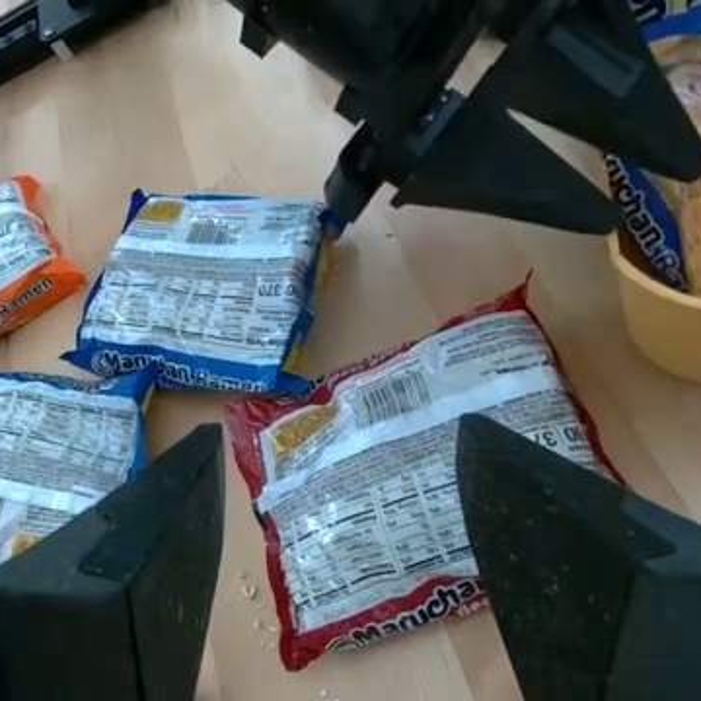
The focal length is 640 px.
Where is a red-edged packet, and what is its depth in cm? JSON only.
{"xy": [421, 458], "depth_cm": 23.0}
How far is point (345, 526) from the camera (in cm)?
23.1
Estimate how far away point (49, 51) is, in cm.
55.4
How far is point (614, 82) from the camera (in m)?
0.183
